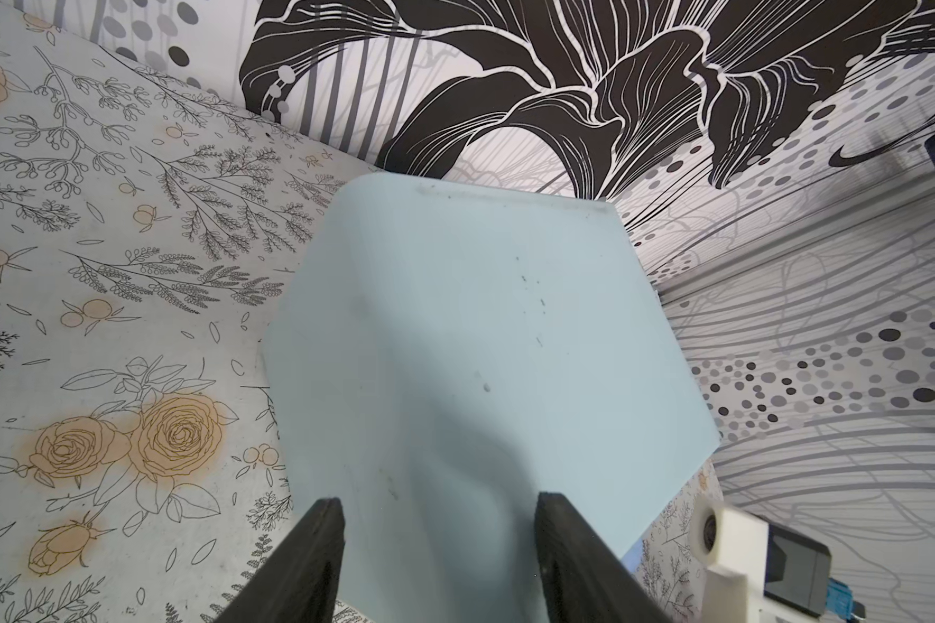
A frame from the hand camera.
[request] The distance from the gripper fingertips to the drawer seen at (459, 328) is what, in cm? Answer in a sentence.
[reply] The gap from the gripper tips to the drawer seen at (459, 328) is around 5 cm.
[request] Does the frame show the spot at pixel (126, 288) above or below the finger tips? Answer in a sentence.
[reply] In the frame, the spot at pixel (126, 288) is above the finger tips.
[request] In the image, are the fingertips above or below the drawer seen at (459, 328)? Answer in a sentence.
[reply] In the image, the fingertips are below the drawer seen at (459, 328).
